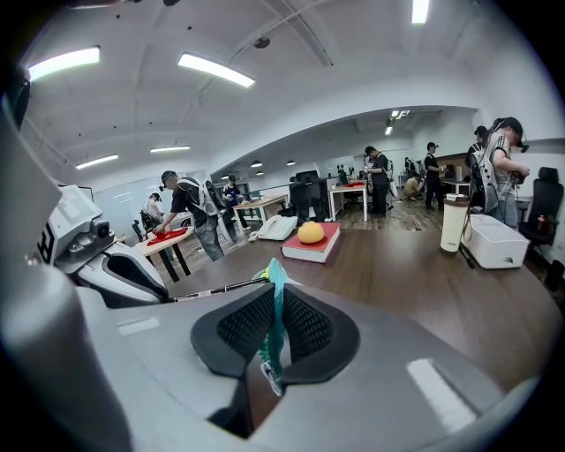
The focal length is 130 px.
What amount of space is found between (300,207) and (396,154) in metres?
5.354

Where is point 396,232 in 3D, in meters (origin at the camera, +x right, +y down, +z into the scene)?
(0.520, 0.053, 0.489)

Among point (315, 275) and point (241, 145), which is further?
point (241, 145)

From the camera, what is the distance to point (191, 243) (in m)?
3.578

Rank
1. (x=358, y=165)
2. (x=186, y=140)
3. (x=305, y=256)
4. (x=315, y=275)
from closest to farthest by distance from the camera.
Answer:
(x=315, y=275)
(x=305, y=256)
(x=186, y=140)
(x=358, y=165)

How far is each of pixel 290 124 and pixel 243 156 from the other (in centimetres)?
184.2

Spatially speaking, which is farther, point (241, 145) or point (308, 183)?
point (241, 145)

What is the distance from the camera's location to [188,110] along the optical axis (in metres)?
2.475

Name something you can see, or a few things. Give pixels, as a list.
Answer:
- teal fabric [276,300]

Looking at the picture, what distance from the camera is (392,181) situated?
93.89 inches

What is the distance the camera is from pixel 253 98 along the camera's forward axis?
2775 millimetres

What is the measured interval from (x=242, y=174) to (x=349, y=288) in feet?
20.936

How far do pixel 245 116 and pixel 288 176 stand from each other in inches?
113.41

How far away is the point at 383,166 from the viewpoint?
224.8 cm

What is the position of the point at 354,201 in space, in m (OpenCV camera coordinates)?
(2.435, -0.645, 4.093)

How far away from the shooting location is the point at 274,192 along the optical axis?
3.472 meters

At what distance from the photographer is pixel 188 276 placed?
1.513 ft

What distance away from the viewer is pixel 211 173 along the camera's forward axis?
4.979m
